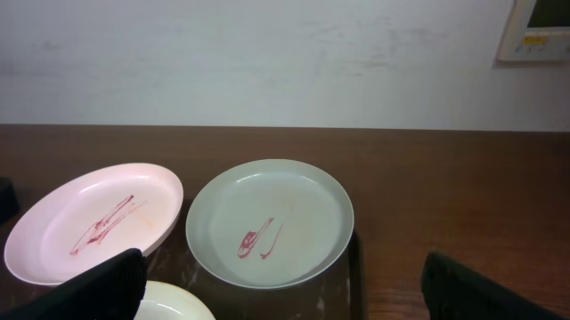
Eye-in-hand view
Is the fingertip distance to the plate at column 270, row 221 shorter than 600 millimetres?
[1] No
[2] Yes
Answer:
[2] Yes
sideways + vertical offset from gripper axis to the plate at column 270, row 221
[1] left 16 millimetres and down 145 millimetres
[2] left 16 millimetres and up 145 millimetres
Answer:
[1] left 16 millimetres and down 145 millimetres
